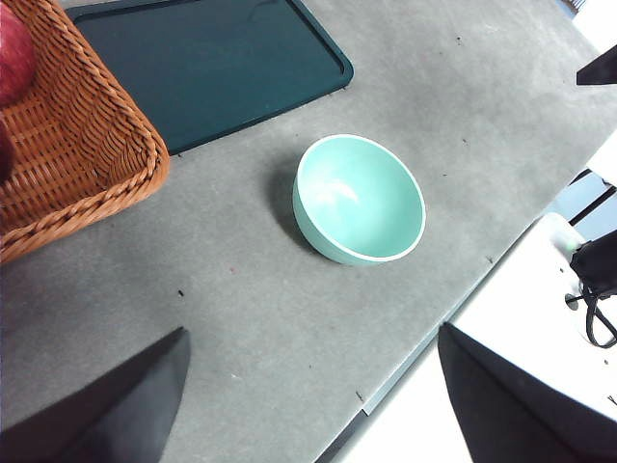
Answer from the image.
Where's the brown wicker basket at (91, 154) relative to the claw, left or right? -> Left, as far as I can tell.
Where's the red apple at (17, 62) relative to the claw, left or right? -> Left, as far as I can tell.
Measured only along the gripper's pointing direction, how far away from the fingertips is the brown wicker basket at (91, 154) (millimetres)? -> Approximately 222 millimetres.
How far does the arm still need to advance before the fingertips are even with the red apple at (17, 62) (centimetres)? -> Around 20.3 centimetres forward.
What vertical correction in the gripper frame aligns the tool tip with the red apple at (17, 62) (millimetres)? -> It's 75 millimetres up.
